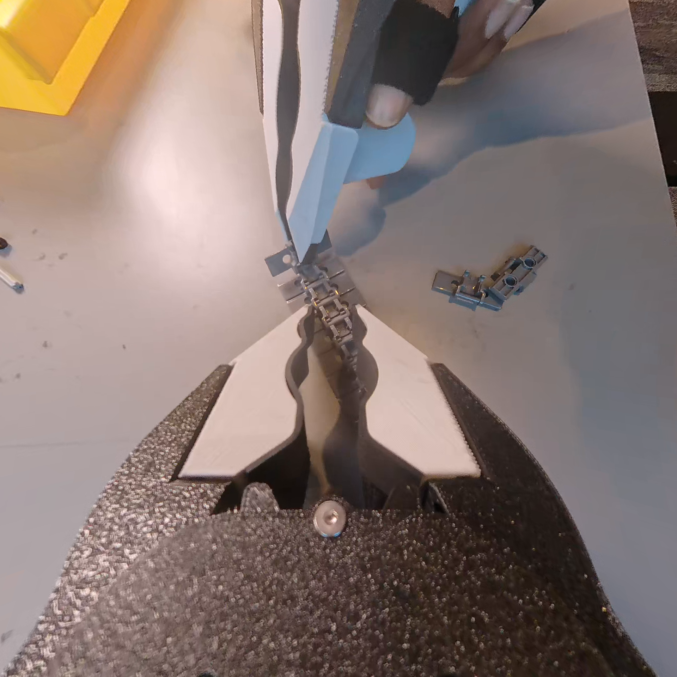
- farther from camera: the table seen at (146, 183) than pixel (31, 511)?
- yes
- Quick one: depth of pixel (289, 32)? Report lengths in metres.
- 0.108 metres
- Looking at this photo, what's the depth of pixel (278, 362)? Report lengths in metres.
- 0.097 metres
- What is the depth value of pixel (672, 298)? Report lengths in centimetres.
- 15.6 centimetres
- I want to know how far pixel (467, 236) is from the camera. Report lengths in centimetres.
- 16.9 centimetres
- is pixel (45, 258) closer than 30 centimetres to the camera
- yes
